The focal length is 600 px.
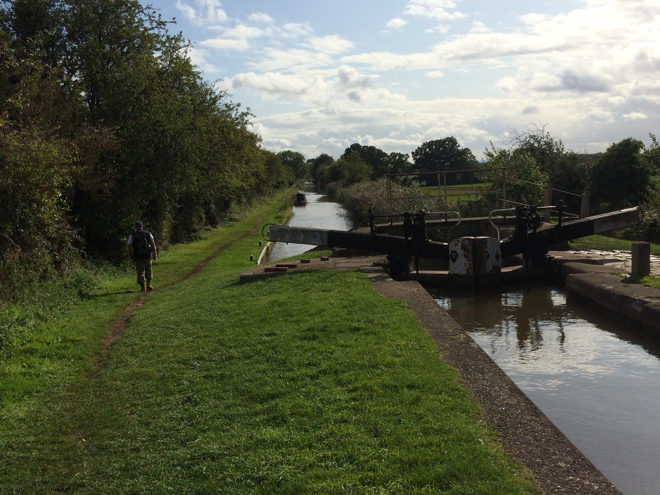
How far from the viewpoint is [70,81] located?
16731 mm

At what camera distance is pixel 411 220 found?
44.4 ft

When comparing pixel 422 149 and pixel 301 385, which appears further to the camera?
pixel 422 149

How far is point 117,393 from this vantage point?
6233 mm

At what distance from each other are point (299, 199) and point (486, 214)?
46.3 meters

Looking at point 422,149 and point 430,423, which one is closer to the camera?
point 430,423

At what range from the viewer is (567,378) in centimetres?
719

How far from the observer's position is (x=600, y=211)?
24.0 m

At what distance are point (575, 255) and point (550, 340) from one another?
6.24 meters

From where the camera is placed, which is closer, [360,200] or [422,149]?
[360,200]

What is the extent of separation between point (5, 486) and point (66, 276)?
29.6ft

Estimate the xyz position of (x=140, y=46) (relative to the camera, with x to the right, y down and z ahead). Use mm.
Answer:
(-5863, -6212, 18497)

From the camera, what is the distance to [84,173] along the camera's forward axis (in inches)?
556

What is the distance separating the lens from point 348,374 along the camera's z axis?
593cm

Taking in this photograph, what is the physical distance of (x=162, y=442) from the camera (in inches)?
193

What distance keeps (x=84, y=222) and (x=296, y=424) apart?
13249 mm

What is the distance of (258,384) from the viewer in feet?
19.4

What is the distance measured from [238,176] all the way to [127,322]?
20.5 m

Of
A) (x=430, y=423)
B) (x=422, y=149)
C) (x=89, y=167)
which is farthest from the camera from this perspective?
(x=422, y=149)

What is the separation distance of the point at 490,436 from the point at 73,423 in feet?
12.2

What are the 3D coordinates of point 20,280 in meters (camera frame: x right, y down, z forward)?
(-5.19, 0.55, 10.05)

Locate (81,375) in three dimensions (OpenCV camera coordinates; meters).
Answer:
(-2.97, 1.53, 7.17)

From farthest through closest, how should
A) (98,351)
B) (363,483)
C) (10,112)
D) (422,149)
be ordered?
(422,149) → (10,112) → (98,351) → (363,483)
